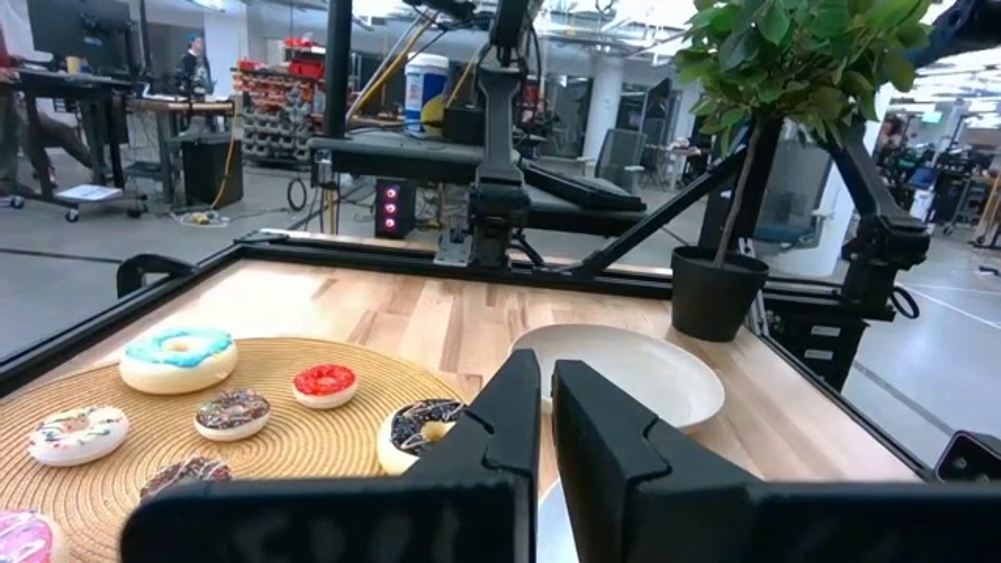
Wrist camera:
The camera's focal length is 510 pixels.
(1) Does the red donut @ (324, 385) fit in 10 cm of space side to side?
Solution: Yes
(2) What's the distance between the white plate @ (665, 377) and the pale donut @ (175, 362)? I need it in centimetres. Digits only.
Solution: 46.3
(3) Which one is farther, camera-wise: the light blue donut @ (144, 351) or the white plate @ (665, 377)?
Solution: white plate
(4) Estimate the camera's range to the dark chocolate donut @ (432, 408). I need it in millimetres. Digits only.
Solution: 376
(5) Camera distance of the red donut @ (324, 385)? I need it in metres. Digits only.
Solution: 0.433
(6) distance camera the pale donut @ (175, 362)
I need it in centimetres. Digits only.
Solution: 42.0
